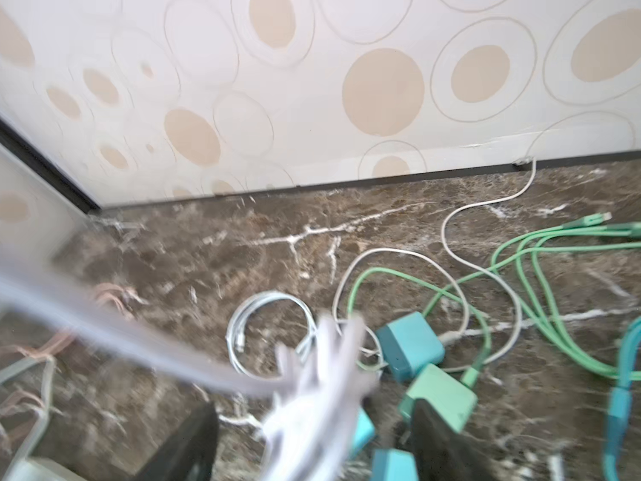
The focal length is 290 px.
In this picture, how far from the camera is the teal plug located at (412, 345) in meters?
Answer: 0.240
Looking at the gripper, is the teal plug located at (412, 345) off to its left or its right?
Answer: right
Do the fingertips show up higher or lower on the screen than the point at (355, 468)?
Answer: higher
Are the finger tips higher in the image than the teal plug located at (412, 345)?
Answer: no
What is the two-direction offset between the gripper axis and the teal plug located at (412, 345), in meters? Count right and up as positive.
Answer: [0.085, -0.087]
